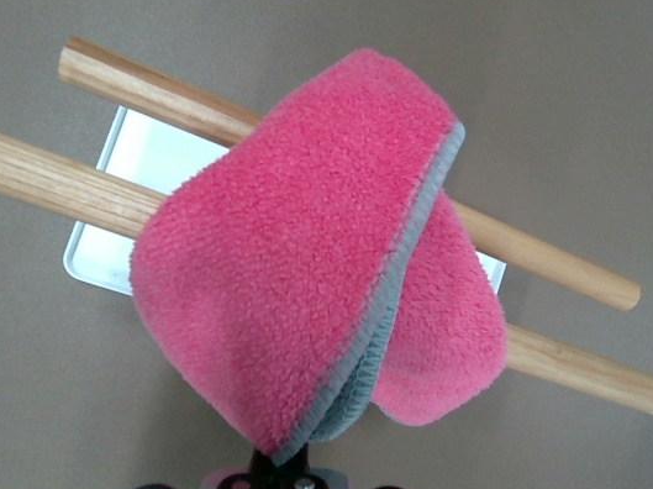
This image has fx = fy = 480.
### Which is closer to the camera if you compare the spot at column 568, row 58 and the spot at column 82, row 296?
The spot at column 82, row 296, by the look of it.

### Compare the spot at column 247, row 215 with the spot at column 612, row 9: which one is closer to the camera?
Should be the spot at column 247, row 215.

### Is the spot at column 437, row 59 nearer the camera than the spot at column 5, row 451, or is it the reverse?
The spot at column 5, row 451 is nearer the lens.

### How far does the spot at column 393, row 111 lie from the point of view of this shot?
The depth is 0.145 m.

